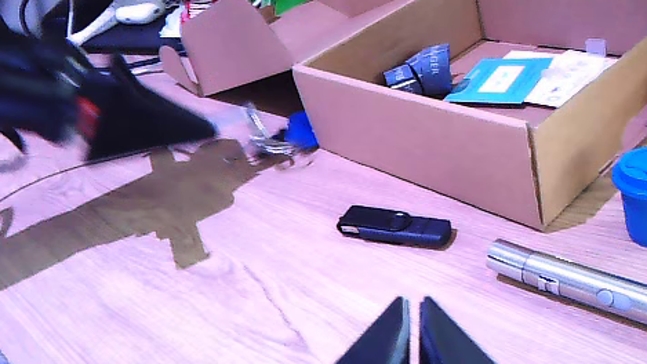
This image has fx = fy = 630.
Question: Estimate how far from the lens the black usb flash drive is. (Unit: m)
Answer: ~0.361 meters.

